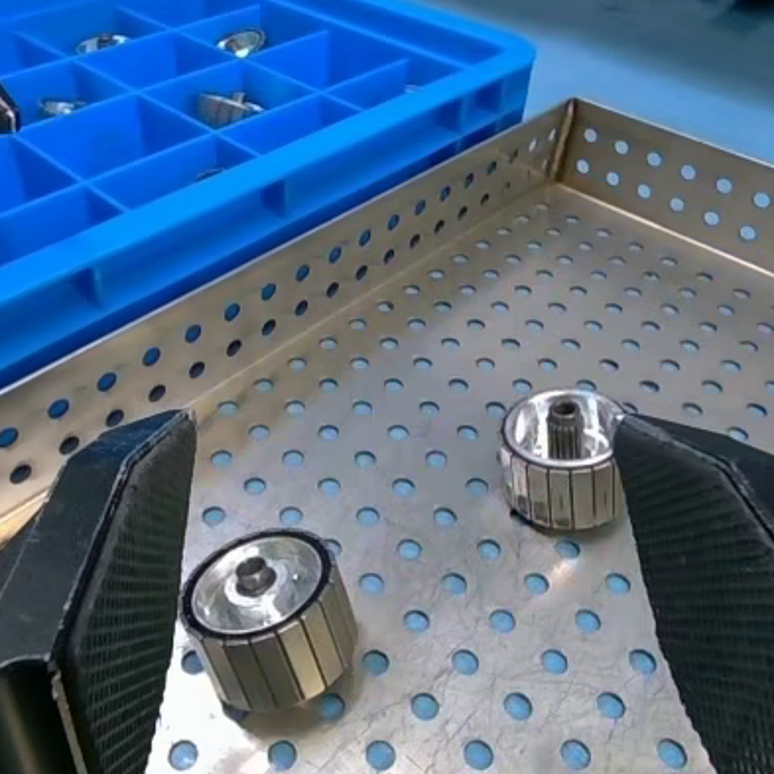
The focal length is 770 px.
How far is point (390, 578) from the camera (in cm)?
20.1
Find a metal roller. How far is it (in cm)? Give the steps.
Position in the image: (268, 617)
Endpoints: (233, 542), (310, 695)
Span in the image = sqrt((310 - 233)^2 + (695 - 542)^2) = 171 px
Physical span: about 3.7 cm
Depth = focal length * physical span / span in the image = 770 * 3.7 / 171 = 16.7 cm
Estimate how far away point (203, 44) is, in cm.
36.6
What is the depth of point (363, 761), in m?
0.17
